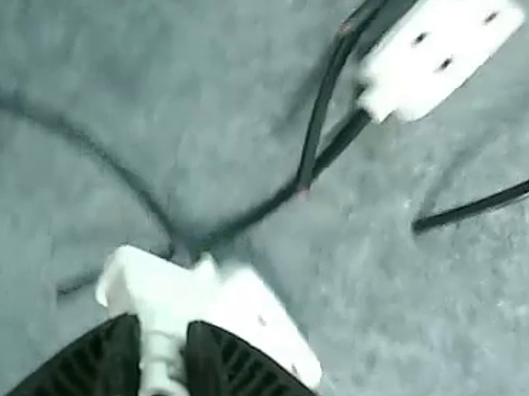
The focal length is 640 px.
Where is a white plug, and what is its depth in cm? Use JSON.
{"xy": [461, 22], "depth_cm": 21.2}
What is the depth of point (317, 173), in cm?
22.7
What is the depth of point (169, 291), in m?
0.141
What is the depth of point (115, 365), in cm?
11.2
